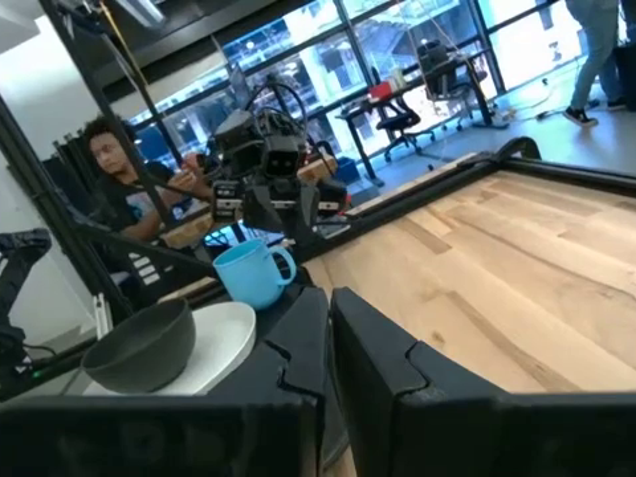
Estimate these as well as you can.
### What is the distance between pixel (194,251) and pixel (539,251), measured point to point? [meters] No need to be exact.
1.55m

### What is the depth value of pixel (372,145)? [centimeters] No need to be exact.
463cm

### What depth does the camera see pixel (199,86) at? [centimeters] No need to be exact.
434cm

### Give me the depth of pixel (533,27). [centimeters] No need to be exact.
447cm

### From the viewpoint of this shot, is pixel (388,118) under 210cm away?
Nope

